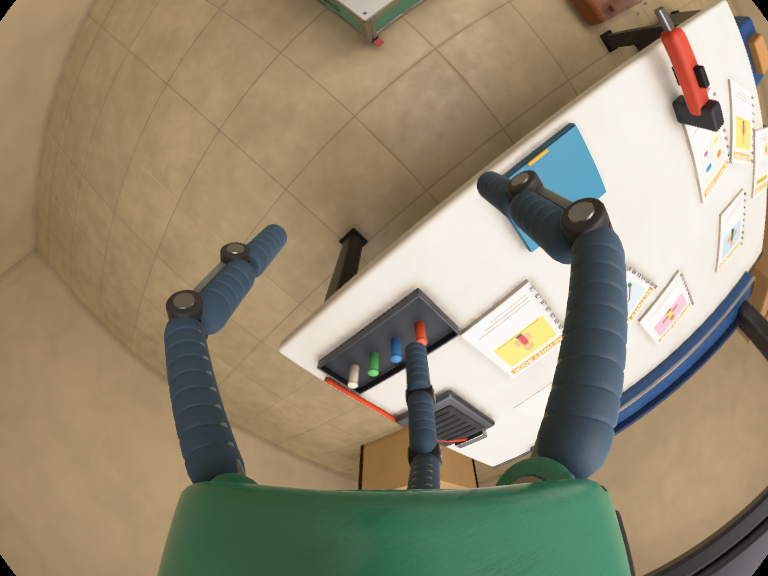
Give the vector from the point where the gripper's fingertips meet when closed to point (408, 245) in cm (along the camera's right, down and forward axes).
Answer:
(4.1, -6.6, 35.8)

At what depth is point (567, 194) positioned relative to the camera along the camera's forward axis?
432mm

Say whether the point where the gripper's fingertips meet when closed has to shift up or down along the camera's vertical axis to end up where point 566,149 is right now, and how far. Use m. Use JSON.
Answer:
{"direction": "up", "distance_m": 0.232}

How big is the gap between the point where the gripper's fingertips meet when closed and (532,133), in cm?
45.3

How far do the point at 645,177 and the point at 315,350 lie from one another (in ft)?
2.98

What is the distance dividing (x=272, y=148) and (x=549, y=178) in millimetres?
1100

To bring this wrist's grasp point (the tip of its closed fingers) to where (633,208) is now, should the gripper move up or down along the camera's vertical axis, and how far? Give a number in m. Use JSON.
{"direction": "up", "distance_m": 0.170}

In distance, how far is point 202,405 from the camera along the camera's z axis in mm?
58

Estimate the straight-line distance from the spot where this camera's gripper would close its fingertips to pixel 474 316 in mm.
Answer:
498

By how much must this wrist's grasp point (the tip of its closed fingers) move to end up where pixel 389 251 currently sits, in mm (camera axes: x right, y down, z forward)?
(5, -56, 376)

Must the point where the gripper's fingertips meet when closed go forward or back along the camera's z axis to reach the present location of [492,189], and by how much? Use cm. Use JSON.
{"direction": "back", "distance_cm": 5.0}

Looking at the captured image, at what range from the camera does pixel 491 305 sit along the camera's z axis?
0.60 m

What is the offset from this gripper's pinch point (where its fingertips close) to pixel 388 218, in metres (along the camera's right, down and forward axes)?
(0.015, -0.301, 1.086)

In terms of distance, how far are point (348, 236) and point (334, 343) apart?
2.376 feet

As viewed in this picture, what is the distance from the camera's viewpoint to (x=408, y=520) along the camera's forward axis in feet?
0.07

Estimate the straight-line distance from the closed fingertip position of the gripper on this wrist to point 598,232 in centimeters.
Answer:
12.1

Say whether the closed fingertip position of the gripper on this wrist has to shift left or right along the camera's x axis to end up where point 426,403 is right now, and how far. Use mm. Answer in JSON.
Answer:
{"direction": "right", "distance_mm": 20}

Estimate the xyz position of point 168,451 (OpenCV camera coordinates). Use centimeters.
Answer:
(-188.1, 142.7, 165.3)

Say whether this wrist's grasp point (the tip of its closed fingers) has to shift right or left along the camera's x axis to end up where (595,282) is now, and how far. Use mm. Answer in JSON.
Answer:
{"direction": "right", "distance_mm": 41}

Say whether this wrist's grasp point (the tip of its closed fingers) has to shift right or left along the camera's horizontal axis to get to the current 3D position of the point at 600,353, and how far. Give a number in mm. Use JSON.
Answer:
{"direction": "right", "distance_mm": 36}
